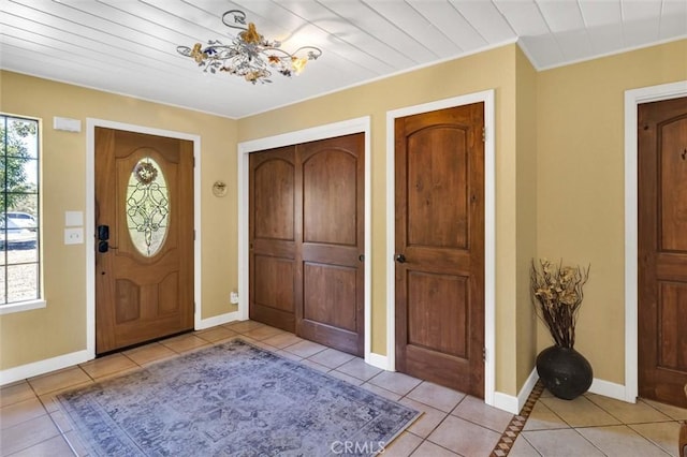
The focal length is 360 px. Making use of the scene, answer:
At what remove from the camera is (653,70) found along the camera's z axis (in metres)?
2.41

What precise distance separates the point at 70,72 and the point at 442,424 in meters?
3.81

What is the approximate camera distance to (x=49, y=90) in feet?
9.96

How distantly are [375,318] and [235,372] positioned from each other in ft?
4.11

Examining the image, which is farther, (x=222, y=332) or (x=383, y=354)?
(x=222, y=332)

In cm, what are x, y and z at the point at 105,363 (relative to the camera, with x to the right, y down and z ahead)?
(-212, 120, 323)

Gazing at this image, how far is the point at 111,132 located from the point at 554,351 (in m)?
4.20

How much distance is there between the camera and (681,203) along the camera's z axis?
2.40m

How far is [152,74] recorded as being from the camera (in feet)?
9.64

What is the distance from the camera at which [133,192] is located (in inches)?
140

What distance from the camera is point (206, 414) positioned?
94.0 inches

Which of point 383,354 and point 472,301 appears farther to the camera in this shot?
point 383,354

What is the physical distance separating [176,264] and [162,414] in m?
1.84

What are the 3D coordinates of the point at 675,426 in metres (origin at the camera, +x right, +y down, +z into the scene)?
(2.04, 1.22, 2.22)

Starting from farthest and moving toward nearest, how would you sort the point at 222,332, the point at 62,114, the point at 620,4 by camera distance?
the point at 222,332
the point at 62,114
the point at 620,4

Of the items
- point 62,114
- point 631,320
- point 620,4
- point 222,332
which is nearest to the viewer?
point 620,4

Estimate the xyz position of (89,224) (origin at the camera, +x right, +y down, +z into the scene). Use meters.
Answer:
(-2.29, -0.03, 3.26)

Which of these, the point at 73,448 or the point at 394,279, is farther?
the point at 394,279

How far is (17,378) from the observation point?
9.46 ft

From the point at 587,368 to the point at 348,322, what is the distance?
189cm

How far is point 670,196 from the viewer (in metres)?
2.43

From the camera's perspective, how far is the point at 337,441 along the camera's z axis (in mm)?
2104

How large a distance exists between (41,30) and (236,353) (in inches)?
111
